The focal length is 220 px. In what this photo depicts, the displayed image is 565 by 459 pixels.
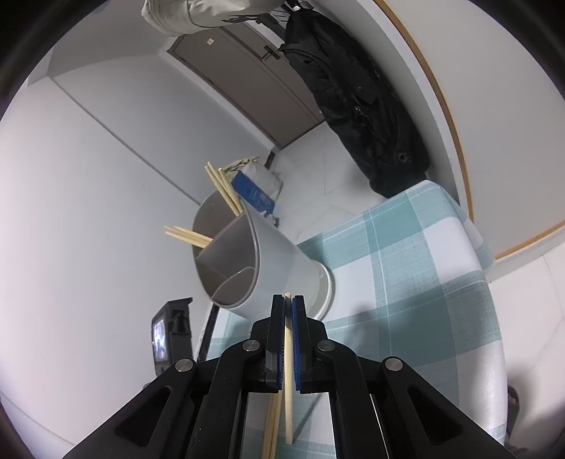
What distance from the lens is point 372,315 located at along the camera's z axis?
21.0cm

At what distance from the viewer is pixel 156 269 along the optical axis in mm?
1054

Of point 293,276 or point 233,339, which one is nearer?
point 293,276

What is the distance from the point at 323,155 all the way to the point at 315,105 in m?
0.953

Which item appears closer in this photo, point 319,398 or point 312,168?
point 319,398

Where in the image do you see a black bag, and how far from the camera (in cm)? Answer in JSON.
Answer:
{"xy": [357, 99], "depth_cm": 28.9}

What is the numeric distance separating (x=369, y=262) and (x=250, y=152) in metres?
2.220

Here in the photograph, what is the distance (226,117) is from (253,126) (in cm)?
35.6

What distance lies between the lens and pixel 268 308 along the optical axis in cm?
21.8

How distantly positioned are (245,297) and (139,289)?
1.069 metres

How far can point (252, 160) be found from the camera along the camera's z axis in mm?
1518

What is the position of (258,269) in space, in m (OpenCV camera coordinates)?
(-0.028, 0.022, 0.197)

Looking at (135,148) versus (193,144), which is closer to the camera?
(135,148)

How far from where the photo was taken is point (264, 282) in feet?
0.663

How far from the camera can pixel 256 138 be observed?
2.372m

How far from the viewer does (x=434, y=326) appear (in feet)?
0.507

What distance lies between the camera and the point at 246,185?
4.724ft

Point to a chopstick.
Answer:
(289, 371)

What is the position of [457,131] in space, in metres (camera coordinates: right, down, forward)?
(0.204, -0.138, 0.178)
